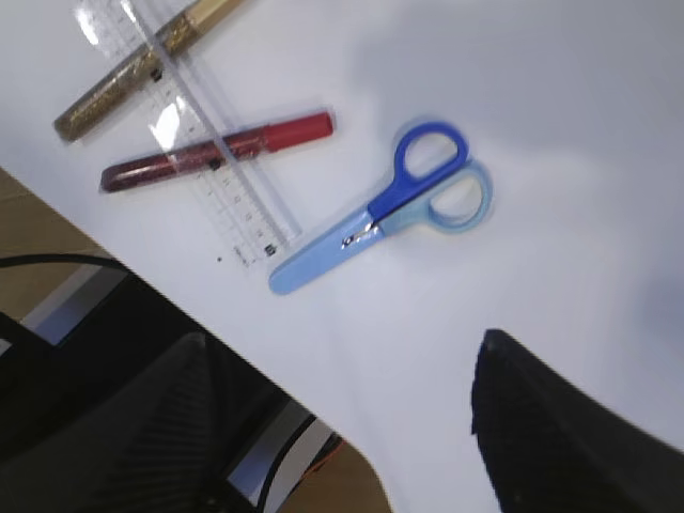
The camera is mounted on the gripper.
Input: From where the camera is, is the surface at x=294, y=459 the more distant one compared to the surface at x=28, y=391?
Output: Yes.
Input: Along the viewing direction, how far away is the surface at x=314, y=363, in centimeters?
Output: 29.0cm.
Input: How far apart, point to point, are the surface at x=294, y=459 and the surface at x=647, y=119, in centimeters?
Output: 62.0cm.
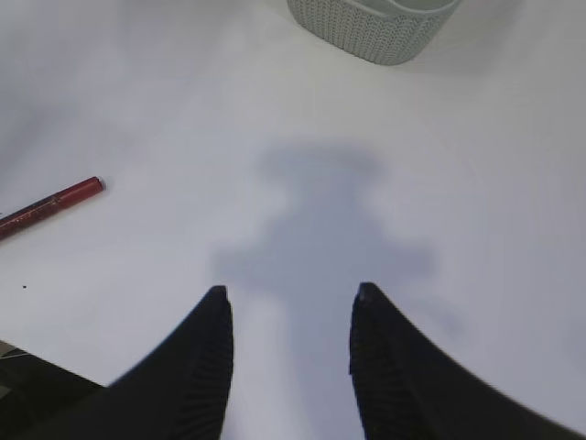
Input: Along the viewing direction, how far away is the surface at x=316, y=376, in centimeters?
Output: 33.0cm.
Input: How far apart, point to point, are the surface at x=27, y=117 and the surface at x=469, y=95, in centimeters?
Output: 37.8cm.
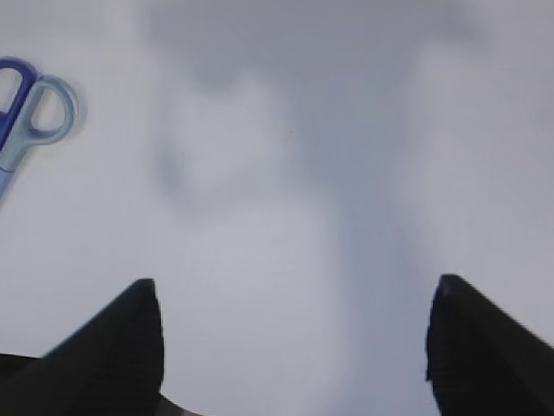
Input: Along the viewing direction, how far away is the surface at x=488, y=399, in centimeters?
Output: 9.0cm.
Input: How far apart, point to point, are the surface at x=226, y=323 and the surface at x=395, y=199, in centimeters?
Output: 12.3cm.
